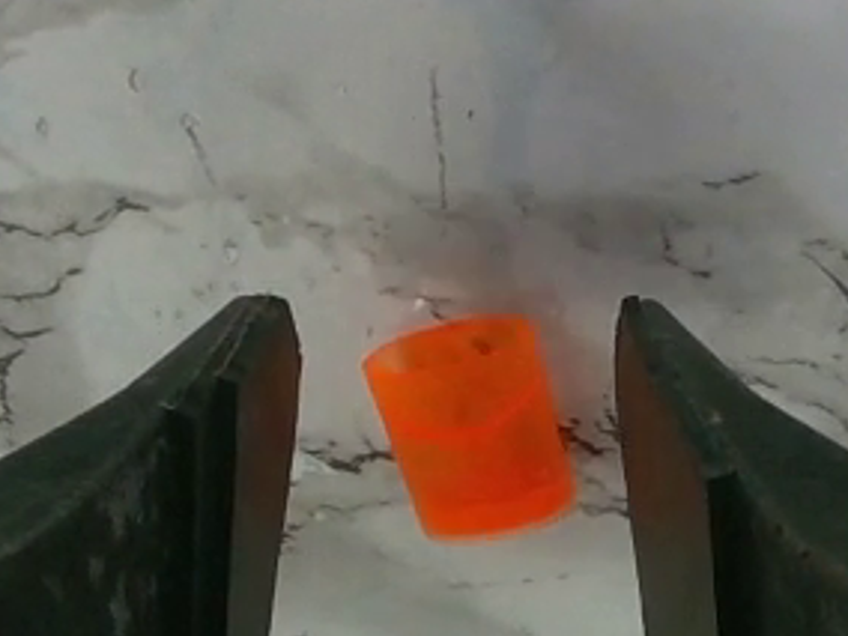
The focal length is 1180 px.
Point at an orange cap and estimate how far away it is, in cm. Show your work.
Location: (464, 395)
Endpoints: (442, 324), (500, 534)
Span in the image = sqrt((500 - 442)**2 + (534 - 324)**2) = 218 px
Real span ~ 3.3 cm
Distance = focal length * real span / span in the image = 1180 * 3.3 / 218 = 17.9 cm
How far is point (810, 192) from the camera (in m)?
0.173
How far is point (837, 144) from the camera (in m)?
0.170
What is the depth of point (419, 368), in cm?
17.8
